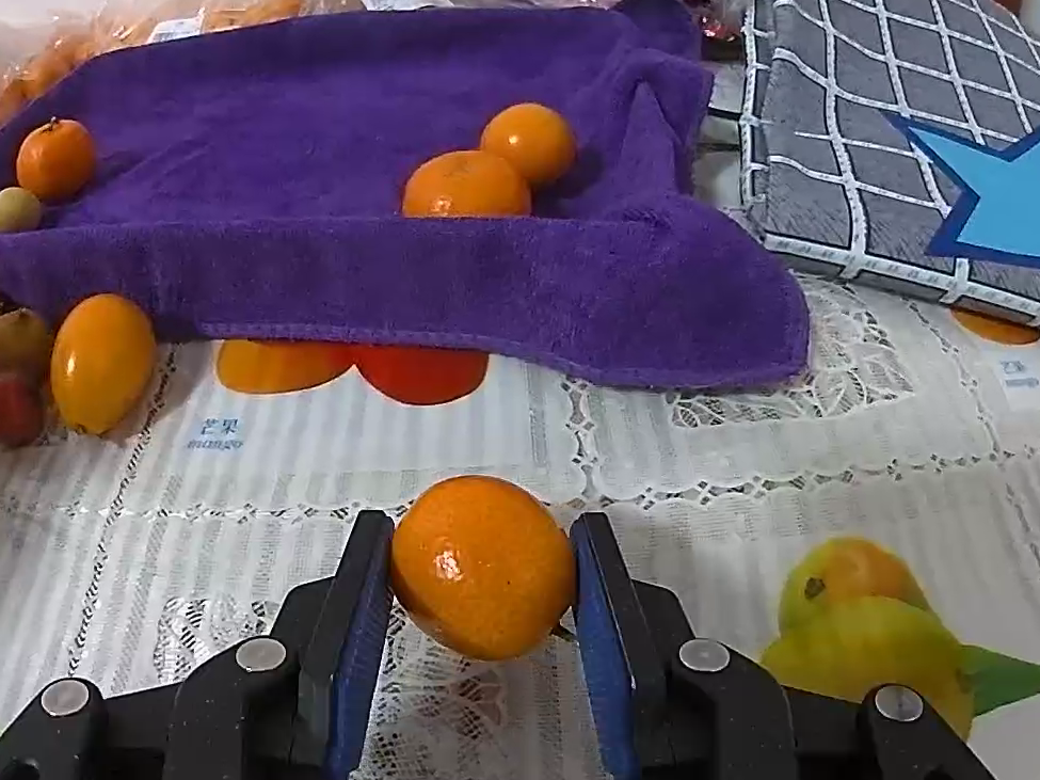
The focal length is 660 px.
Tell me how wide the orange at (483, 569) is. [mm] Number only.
31
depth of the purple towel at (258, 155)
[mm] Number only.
272
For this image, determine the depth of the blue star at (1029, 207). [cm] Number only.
19.4
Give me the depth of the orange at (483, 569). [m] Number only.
0.100
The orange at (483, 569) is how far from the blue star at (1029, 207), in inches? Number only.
10.3
